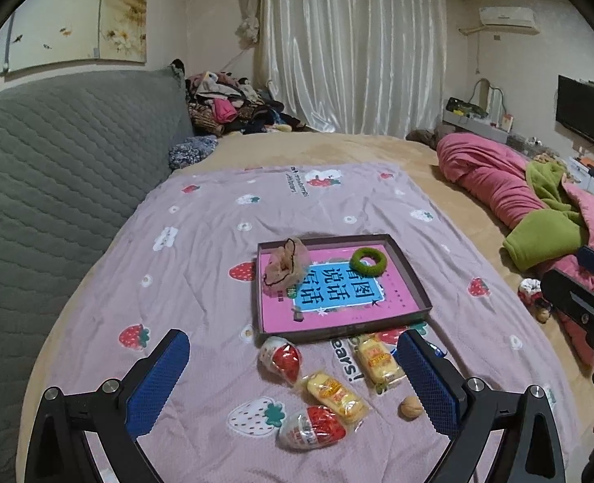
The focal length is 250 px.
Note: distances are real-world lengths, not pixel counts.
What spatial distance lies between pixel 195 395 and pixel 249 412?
8.3cm

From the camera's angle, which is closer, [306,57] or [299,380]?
[299,380]

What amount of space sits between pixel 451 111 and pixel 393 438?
336.5 centimetres

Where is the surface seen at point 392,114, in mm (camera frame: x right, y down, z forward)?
(1099, -1480, 2483)

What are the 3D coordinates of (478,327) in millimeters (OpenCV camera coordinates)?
(342, 154, 357)

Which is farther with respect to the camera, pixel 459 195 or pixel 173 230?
pixel 459 195

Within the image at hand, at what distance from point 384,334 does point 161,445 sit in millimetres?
388

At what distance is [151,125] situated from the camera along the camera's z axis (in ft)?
3.110

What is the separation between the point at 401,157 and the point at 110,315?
53.27 inches

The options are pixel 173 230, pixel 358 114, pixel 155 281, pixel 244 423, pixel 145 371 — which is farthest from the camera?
pixel 358 114

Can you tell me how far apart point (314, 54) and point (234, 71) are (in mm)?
818

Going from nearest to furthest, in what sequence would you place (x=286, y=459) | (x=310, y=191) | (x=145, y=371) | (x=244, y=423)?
(x=145, y=371) < (x=286, y=459) < (x=244, y=423) < (x=310, y=191)

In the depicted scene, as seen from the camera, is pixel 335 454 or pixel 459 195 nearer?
pixel 335 454

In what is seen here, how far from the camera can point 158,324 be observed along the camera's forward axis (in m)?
0.379

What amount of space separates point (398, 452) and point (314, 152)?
1213mm

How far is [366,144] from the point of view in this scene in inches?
53.42

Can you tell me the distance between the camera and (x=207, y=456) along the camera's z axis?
21.2 centimetres

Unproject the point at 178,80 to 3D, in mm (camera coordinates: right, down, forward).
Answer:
(-801, -1123, 1323)

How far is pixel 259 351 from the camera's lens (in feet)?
1.176

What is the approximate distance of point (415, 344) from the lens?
9.2 cm

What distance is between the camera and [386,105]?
240.3 centimetres

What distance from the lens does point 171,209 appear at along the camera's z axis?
27.37 inches

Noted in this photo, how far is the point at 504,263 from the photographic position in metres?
0.519
